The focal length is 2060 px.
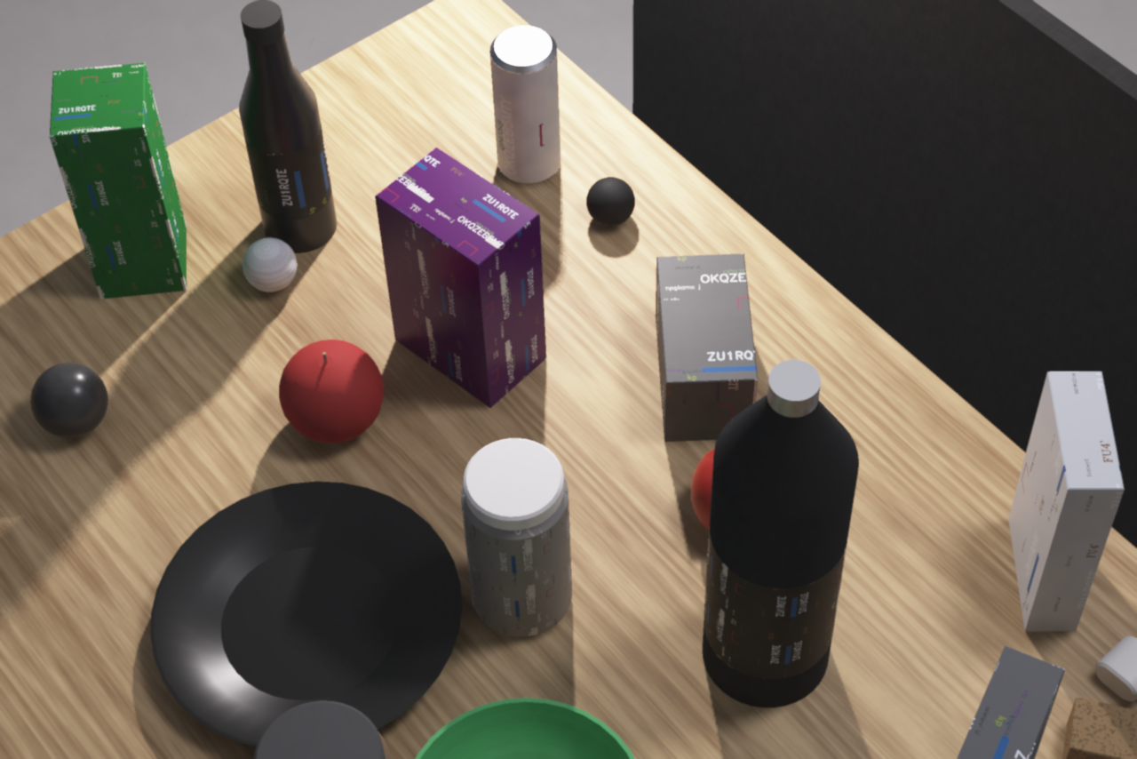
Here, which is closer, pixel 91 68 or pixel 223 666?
pixel 223 666

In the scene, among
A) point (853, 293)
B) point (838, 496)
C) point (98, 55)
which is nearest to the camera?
point (838, 496)

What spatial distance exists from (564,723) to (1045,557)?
13.27 inches

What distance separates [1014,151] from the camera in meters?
1.684

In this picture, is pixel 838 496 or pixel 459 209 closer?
pixel 838 496

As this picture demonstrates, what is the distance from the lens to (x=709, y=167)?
2.112 meters

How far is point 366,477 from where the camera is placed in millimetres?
1533

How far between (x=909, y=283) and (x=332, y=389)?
650mm

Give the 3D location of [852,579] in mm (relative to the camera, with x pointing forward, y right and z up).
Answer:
(1471, 202, -142)

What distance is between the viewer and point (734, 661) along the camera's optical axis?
4.512ft

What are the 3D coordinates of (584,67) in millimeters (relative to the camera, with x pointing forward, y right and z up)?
(2754, 22, 416)

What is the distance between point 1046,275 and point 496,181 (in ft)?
1.540

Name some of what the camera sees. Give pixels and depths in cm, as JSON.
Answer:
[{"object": "can", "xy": [526, 104], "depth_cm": 163.1}]

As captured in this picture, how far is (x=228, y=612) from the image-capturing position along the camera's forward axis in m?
1.460

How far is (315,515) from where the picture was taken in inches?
59.02

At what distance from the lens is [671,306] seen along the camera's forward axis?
1.532 meters

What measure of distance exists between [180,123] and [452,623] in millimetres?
1434

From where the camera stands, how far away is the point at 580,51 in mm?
2772
